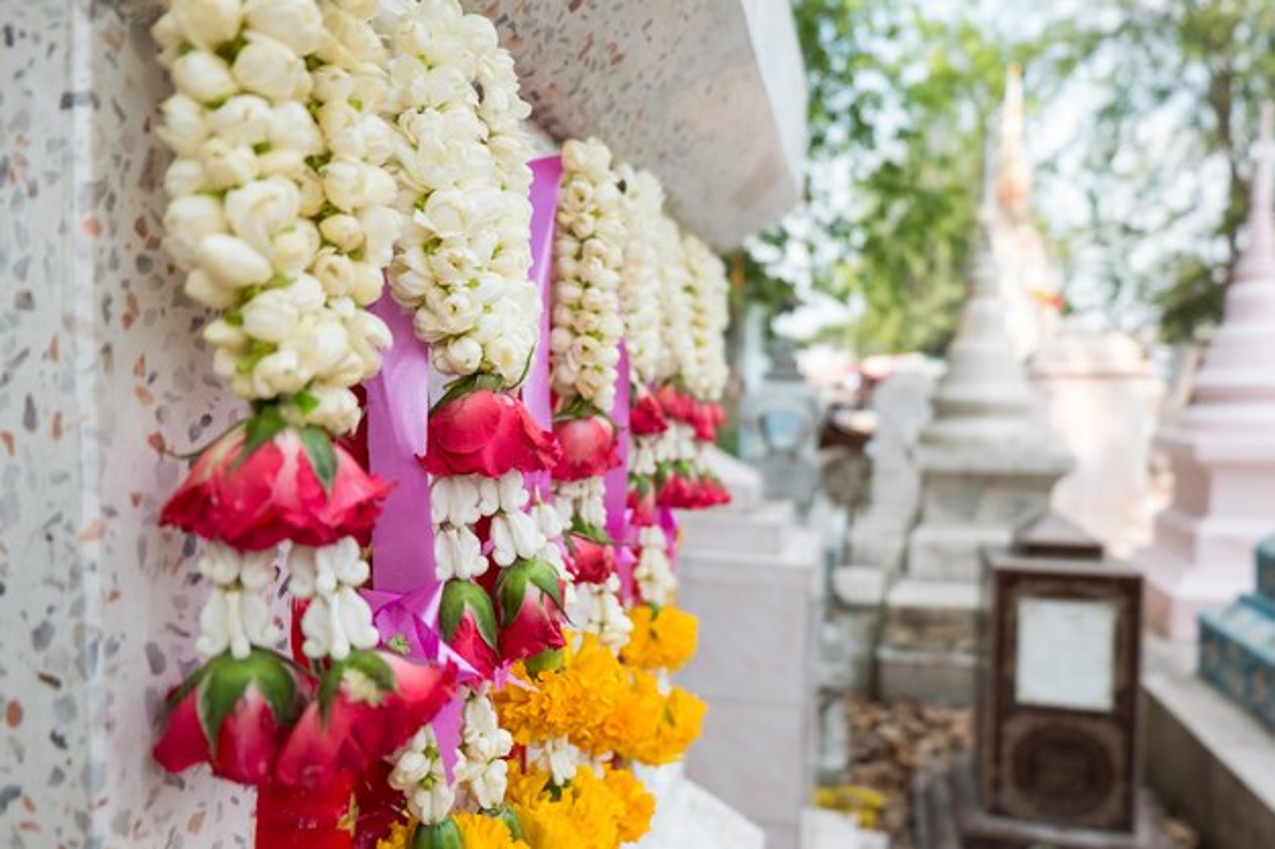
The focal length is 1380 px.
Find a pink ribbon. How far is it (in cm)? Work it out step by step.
Location: (408, 518)
Endpoints: (387, 294), (449, 778)
Size in pixels = sqrt((449 - 387)**2 + (778 - 294)**2) = 488 px
Actual size ~ 16.4 cm
Distance from the camera = focal length * actual size / size in pixels = 1380 * 16.4 / 488 = 46.4 cm
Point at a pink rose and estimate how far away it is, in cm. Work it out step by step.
Location: (275, 489)
Endpoints: (174, 493), (390, 487)
Size in pixels = sqrt((390 - 174)**2 + (493 - 487)**2) = 216 px
Actual size ~ 6.0 cm
Distance from the camera = focal length * actual size / size in pixels = 1380 * 6.0 / 216 = 38.3 cm
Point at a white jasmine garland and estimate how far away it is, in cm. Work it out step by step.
Location: (587, 277)
Endpoints: (585, 400), (589, 139)
Size in pixels = sqrt((589 - 585)**2 + (400 - 139)**2) = 261 px
Actual size ~ 11.1 cm
Distance from the camera = focal length * actual size / size in pixels = 1380 * 11.1 / 261 = 58.7 cm
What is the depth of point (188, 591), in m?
0.417
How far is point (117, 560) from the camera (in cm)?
39.5
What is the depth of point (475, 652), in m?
0.461
